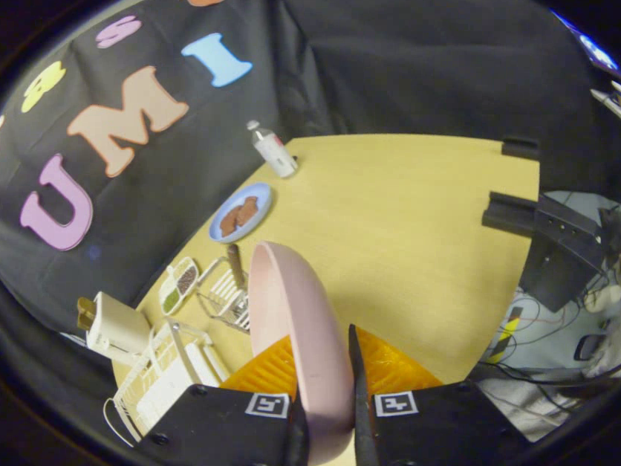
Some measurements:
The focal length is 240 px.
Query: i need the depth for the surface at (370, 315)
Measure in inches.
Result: 10.6
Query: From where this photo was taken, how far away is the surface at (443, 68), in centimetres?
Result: 51.8
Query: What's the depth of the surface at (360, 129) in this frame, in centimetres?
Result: 107.3
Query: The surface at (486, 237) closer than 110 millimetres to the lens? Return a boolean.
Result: false
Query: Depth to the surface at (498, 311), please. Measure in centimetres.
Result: 18.1
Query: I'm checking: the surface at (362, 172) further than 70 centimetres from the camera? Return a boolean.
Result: false
